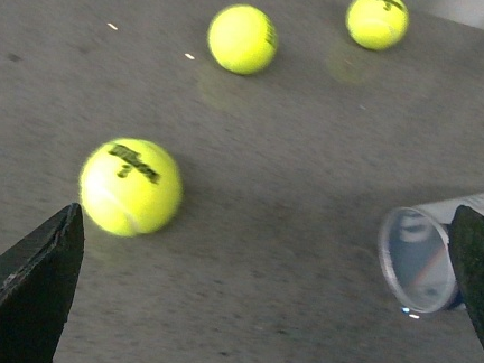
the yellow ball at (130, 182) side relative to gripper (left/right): left
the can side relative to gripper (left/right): right
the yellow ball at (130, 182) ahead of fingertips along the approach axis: 157mm
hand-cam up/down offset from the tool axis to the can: 209mm down
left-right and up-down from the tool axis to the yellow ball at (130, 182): 67mm left, 105mm down
